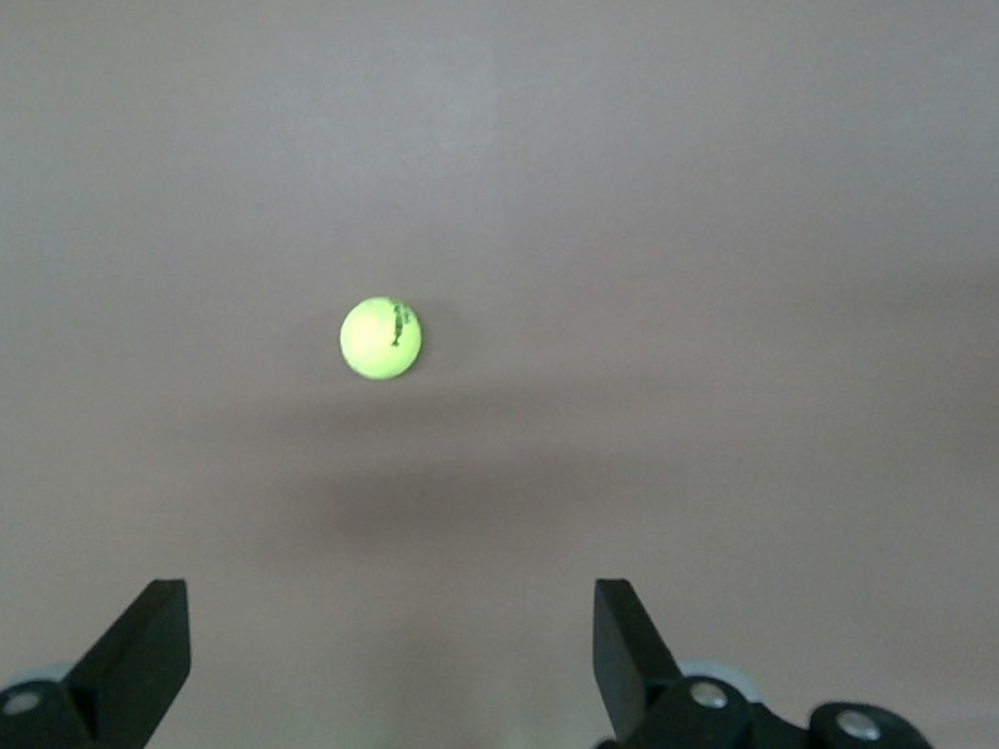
* **the ball @ [380, 339] separation from fingertips:** 384 mm
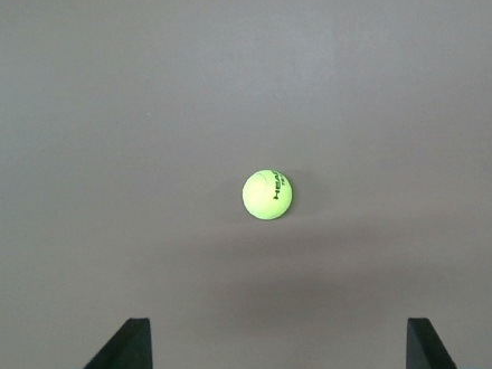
* **the ball @ [267, 195] separation from fingertips:** 397 mm
